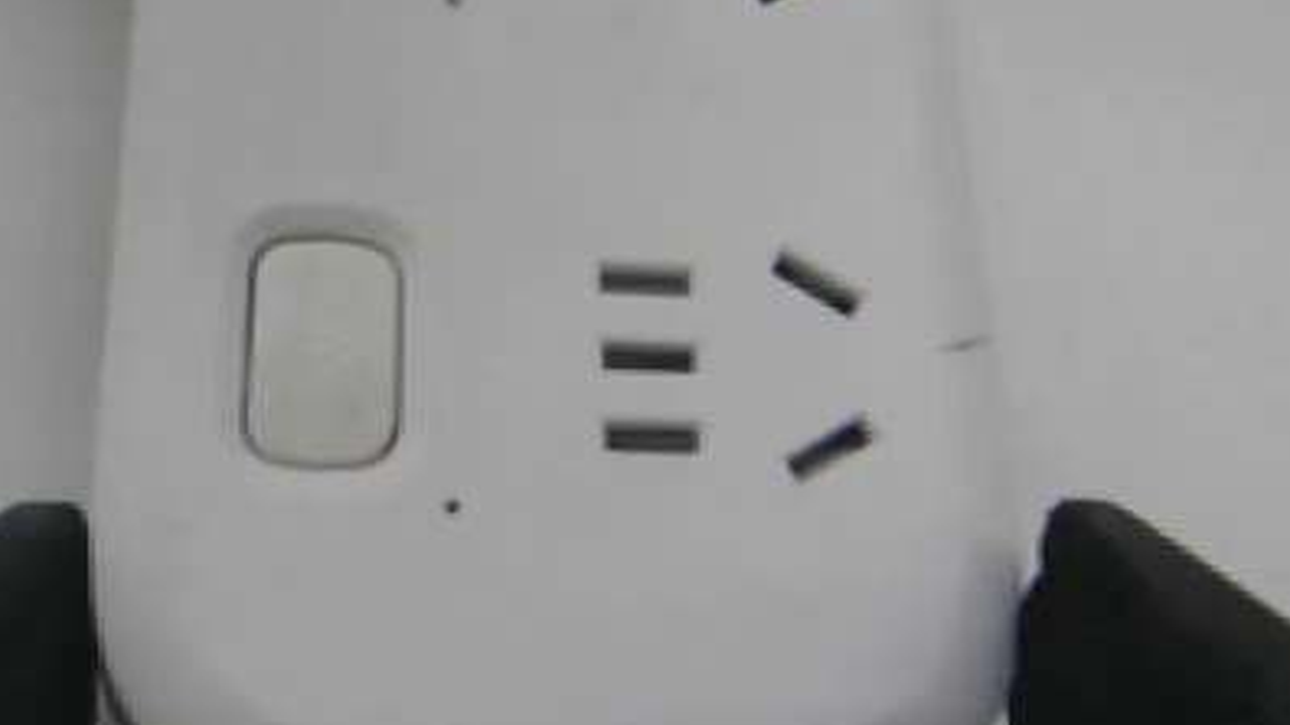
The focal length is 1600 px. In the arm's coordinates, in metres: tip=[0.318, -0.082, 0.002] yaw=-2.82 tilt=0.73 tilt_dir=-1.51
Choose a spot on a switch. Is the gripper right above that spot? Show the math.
Switch: pixel (321, 347)
Spot straight below the gripper: (575, 685)
Error right in the picture ~ -0.022 m
Error up in the picture ~ 0.020 m
Picture right, in the arm's axes = (cos(yaw), sin(yaw)) = (cos(-2.82), sin(-2.82)) = (-0.949, -0.316)
Picture up, in the arm's axes = (-sin(yaw), cos(yaw)) = (0.316, -0.949)
Move = error right * picture right + error up * picture up = -0.022 * (-0.949, -0.316) + 0.020 * (0.316, -0.949) = (0.027, -0.012) m
New position = tip + move = (0.318, -0.082) + (0.027, -0.012) = (0.345, -0.094) m
Length of the move = sqrt(0.027**2 + (-0.012)**2) = 0.030 m
Lined up (within 0.02 m)? 0.030 >= 0.02, so no
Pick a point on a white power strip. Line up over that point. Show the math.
White power strip: pixel (553, 468)
Spot straight below the gripper: (575, 685)
Error right in the picture ~ -0.005 m
Error up in the picture ~ 0.012 m
Picture right, in the arm's axes = (cos(yaw), sin(yaw)) = (cos(-2.82), sin(-2.82)) = (-0.949, -0.316)
Picture up, in the arm's axes = (-sin(yaw), cos(yaw)) = (0.316, -0.949)
Move = error right * picture right + error up * picture up = -0.005 * (-0.949, -0.316) + 0.012 * (0.316, -0.949) = (0.009, -0.010) m
New position = tip + move = (0.318, -0.082) + (0.009, -0.010) = (0.327, -0.092) m
Length of the move = sqrt(0.009**2 + (-0.010)**2) = 0.013 m
Lined up to begin with (within 0.02 m)? 0.013 < 0.02, so yes
